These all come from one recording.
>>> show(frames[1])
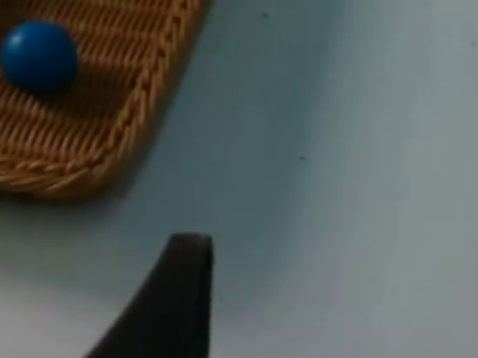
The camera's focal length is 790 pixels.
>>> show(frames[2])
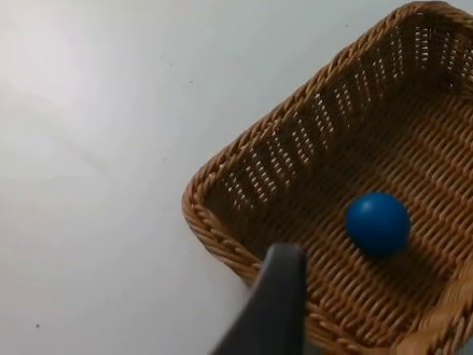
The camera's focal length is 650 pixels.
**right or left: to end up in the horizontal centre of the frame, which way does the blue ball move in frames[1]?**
right

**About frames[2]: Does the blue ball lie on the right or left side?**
right

